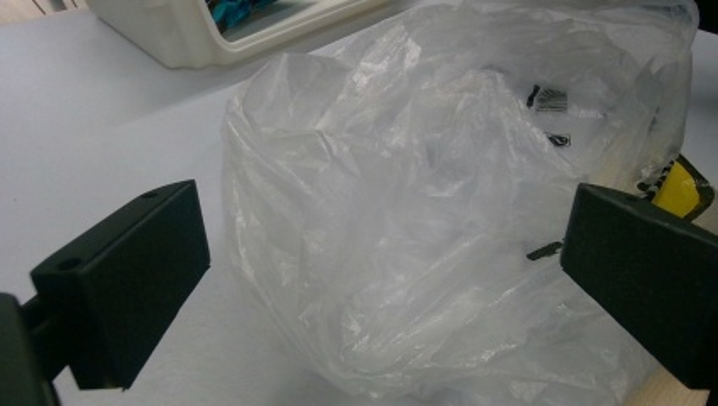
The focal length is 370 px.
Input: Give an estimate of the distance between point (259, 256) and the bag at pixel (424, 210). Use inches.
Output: 4 in
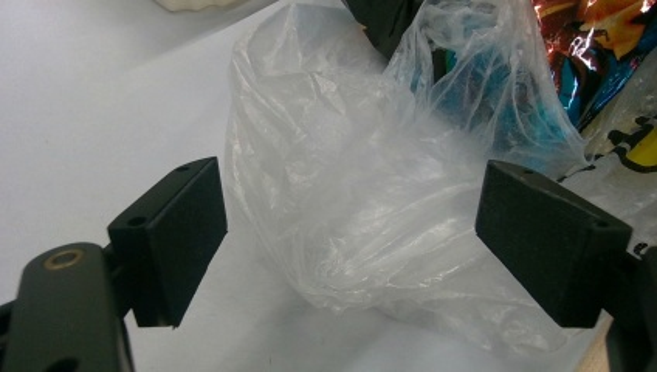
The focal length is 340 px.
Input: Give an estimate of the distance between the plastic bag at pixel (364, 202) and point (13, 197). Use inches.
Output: 8 in
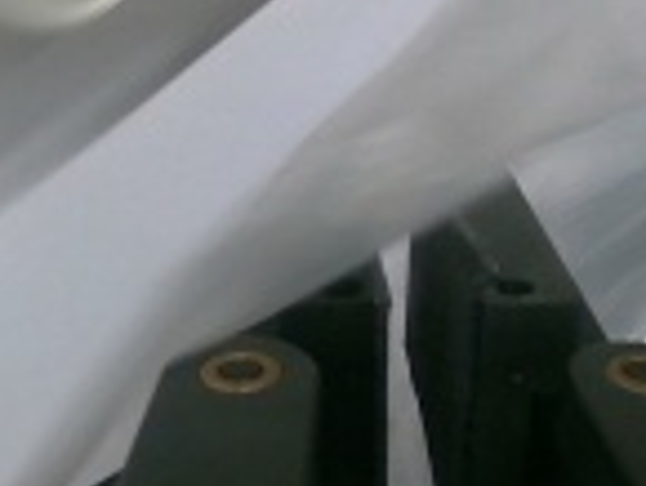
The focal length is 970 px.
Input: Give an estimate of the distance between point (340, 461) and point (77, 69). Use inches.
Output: 4 in
